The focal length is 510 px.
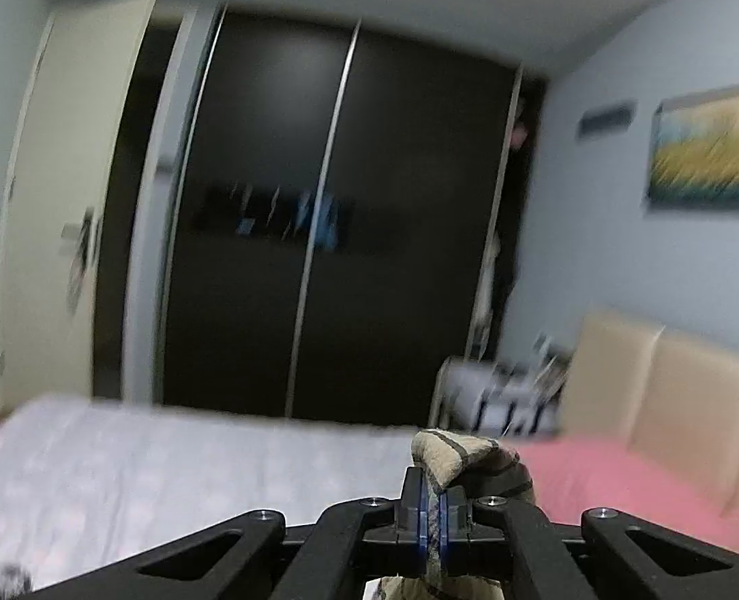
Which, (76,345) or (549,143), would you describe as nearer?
(76,345)

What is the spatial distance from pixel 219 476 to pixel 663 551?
1186 mm

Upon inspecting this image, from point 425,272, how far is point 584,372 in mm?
878

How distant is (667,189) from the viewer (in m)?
1.345

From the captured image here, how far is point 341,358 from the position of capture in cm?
218.1

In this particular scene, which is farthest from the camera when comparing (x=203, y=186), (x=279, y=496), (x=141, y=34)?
(x=203, y=186)

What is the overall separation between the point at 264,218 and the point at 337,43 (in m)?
0.828

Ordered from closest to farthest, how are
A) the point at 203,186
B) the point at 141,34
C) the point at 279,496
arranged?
1. the point at 279,496
2. the point at 141,34
3. the point at 203,186

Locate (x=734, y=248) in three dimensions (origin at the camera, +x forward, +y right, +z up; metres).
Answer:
(1.091, 0.953, 0.171)

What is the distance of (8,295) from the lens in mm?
1686

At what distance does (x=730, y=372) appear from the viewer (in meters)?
0.995

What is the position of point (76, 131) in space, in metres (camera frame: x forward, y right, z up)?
(1.652, -1.144, 0.678)

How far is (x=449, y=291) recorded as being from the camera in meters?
2.239

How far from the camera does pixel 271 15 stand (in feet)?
6.410

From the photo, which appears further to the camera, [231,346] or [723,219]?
[231,346]

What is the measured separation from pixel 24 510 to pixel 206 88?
1.734 meters

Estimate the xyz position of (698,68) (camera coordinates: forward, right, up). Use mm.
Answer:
(1242, 993, 783)

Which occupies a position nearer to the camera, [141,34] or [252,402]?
[141,34]

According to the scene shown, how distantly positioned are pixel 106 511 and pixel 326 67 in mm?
1854

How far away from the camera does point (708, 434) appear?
3.345 ft

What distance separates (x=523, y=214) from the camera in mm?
2232

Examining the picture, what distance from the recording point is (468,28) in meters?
2.033

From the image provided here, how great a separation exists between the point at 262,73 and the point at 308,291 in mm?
962
